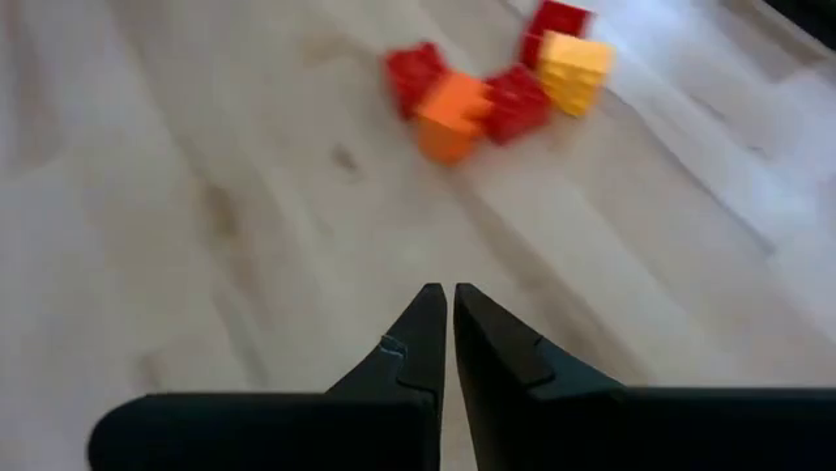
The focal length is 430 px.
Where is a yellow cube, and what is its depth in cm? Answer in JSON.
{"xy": [576, 59], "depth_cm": 20.6}
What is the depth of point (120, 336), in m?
0.189
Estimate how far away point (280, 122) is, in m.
0.236
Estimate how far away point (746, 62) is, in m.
0.244
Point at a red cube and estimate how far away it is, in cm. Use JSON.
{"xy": [416, 67], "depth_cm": 22.2}
